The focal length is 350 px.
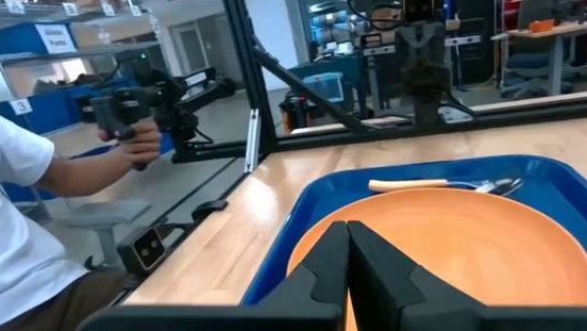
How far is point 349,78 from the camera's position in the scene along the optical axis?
2.579m

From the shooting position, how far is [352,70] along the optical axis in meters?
2.564

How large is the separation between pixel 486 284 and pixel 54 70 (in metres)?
3.317

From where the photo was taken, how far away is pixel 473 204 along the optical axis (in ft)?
1.177

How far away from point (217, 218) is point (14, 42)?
110.05 inches

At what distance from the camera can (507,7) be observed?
3070 mm

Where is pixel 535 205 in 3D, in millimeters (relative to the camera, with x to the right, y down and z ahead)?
(275, 46, 373)

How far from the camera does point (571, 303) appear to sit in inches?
9.04

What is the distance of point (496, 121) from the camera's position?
2.043ft

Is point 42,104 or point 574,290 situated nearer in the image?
point 574,290

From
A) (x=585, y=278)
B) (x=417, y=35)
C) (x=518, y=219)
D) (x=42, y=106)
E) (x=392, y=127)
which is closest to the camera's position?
(x=585, y=278)

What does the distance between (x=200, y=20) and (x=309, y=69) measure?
7.855 feet

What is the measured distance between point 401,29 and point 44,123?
102.14 inches

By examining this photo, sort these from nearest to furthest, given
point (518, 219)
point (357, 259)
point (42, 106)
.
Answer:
point (357, 259), point (518, 219), point (42, 106)

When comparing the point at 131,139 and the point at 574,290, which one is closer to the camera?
the point at 574,290

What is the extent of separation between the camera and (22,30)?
8.189 feet

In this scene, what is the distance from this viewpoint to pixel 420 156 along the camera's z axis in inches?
22.47

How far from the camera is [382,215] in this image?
392mm

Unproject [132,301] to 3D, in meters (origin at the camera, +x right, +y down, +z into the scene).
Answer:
(-0.177, 0.150, 0.383)

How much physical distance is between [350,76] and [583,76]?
7.680ft

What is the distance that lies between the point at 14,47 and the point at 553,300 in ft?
10.473

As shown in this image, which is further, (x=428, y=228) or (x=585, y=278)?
(x=428, y=228)

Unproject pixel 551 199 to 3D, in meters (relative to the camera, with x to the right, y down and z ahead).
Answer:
(0.298, 0.039, 0.377)
